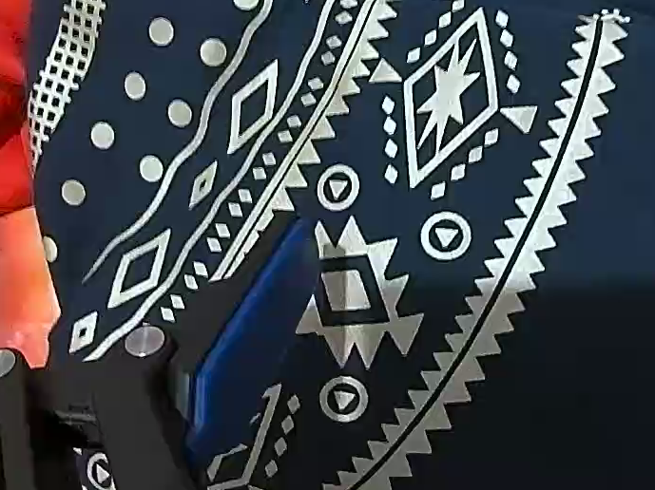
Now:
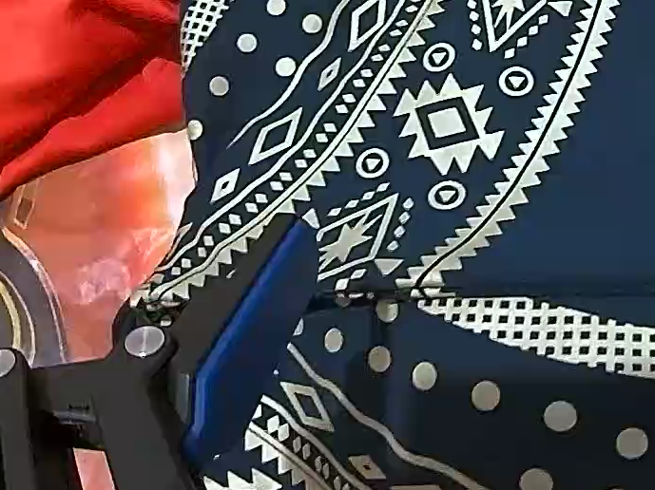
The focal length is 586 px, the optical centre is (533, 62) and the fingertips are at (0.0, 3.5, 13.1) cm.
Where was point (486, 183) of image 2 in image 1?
[397, 389]
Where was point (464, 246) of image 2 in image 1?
[362, 488]
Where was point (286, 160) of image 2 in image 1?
[151, 306]
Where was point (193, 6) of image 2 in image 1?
[37, 83]
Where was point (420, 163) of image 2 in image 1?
[311, 344]
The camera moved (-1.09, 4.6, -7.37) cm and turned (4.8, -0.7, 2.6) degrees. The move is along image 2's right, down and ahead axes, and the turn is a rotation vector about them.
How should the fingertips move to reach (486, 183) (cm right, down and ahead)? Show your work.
Same point in image 1: (397, 389)
Lens distortion: too large to triangulate
Estimated depth ≈ 18.1 cm
Right of the camera = (x - centre x) * depth / focal length = (486 - 533) * 18.1 / 586 = -1.5 cm
Down from the camera = (y - centre y) * depth / focal length = (183 - 62) * 18.1 / 586 = 3.7 cm
From the fingertips = (right, down, depth) - fingertips = (-1.5, 3.7, 18.1) - (0.0, 3.5, 13.1) = (-1.5, 0.2, 5.0) cm
Between the fingers? no
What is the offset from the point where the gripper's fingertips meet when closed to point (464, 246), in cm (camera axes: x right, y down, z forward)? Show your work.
Same point in image 1: (362, 488)
Lens distortion: too large to triangulate
Estimated depth ≈ 16.2 cm
Right of the camera ≈ -2.0 cm
Down from the camera ≈ 5.3 cm
From the fingertips = (right, down, depth) - fingertips = (-2.0, 5.3, 16.2) - (0.0, 3.5, 13.1) = (-2.0, 1.8, 3.1) cm
Between the fingers? no
